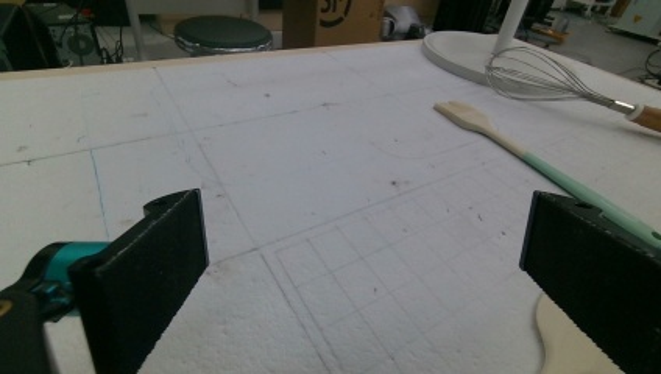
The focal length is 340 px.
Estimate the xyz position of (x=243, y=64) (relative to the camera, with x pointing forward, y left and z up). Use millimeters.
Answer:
(365, 94, 132)

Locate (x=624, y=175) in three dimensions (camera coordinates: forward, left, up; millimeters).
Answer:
(279, -244, 10)

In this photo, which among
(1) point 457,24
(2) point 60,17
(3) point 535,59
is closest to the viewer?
(3) point 535,59

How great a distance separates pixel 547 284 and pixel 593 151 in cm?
29.0

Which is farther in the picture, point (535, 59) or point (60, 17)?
point (60, 17)

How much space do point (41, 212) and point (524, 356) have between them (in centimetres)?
25.0

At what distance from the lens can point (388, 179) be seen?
0.774 ft

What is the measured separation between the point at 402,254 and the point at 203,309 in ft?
0.341

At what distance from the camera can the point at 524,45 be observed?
533mm

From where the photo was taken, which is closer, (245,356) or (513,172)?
(245,356)

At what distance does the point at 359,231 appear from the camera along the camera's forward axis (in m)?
0.196

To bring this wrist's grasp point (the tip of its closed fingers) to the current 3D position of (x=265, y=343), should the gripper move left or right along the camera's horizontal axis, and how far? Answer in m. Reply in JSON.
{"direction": "left", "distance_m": 0.037}

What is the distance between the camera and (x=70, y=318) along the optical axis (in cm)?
12.9

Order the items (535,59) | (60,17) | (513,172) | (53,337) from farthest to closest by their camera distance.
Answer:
1. (60,17)
2. (535,59)
3. (513,172)
4. (53,337)

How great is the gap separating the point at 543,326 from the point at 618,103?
0.308 meters

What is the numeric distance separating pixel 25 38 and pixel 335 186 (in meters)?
1.573

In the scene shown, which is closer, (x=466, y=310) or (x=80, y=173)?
(x=466, y=310)

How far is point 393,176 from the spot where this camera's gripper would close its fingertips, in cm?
13.2

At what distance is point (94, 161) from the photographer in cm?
21.6

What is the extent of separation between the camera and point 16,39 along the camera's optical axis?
1142 millimetres

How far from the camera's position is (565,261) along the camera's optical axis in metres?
0.081

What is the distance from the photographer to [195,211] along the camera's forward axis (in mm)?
87

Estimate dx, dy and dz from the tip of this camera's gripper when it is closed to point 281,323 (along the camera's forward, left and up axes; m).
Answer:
(0.034, 0.031, -0.052)

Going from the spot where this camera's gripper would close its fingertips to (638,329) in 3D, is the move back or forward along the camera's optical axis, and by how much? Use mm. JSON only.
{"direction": "back", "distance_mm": 50}

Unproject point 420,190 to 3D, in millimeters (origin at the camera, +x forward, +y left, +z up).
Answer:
(231, -61, -3)

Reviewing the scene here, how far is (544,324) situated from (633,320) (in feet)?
0.376

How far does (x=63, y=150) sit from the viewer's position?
221mm
